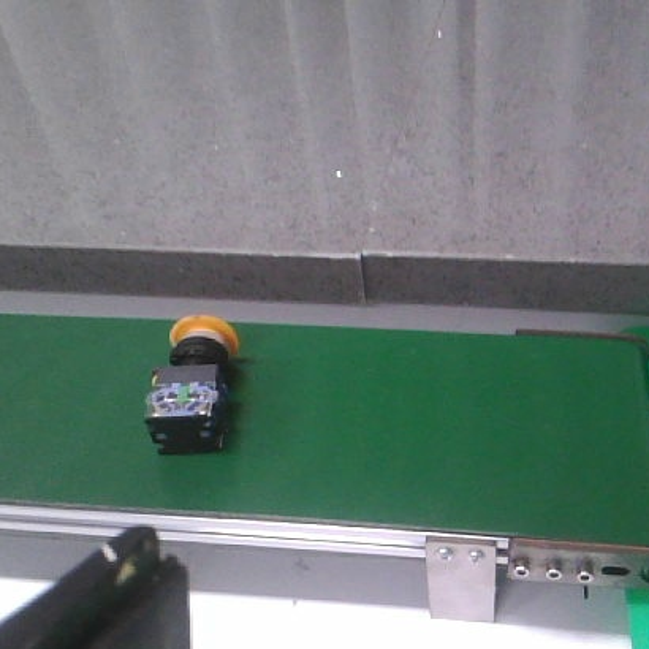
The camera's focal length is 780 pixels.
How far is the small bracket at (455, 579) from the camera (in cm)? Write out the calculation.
Physical span ~ 3.3 cm
Opposite edges: (428, 579), (496, 579)
Span in the image = 496 - 428 = 68 px
Depth = focal length * physical span / span in the image = 780 * 3.3 / 68 = 37.9 cm
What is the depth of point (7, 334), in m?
0.49
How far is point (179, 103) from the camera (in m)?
0.71
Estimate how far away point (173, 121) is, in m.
0.69
